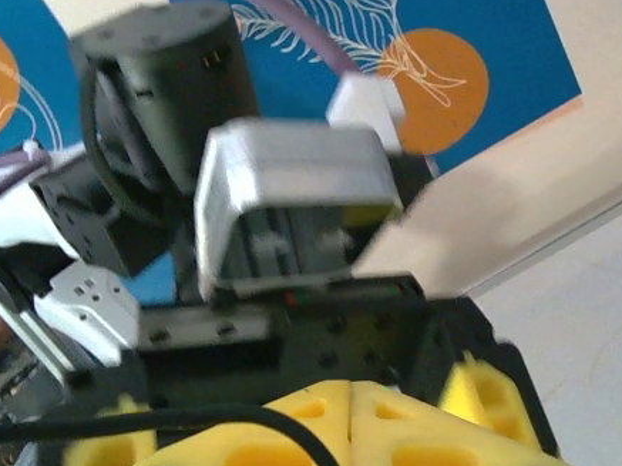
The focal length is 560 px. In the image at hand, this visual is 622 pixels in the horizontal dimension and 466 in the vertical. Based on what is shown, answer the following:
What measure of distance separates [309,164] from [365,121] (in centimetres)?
2.9

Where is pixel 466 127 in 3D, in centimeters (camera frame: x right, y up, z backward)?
(20.9, 14.2, -73.5)

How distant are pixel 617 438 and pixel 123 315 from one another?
415 mm

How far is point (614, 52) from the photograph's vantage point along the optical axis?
720mm

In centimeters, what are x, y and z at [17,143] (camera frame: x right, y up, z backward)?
(-35.5, 11.0, -69.3)

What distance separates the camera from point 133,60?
18.7 centimetres

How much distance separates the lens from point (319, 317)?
176 mm

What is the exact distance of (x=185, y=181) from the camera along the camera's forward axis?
215 mm

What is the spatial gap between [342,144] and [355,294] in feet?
0.23

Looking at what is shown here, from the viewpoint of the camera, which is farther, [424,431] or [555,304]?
[555,304]

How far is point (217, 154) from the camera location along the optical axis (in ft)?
0.44

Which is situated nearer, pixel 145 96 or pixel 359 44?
pixel 145 96

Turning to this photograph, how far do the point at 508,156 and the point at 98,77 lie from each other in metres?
0.66

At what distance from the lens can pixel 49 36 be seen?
65.8 cm

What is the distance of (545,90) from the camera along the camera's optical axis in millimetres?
728

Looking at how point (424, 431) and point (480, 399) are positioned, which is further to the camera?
point (480, 399)

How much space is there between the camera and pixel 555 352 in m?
0.55

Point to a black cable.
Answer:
(298, 435)
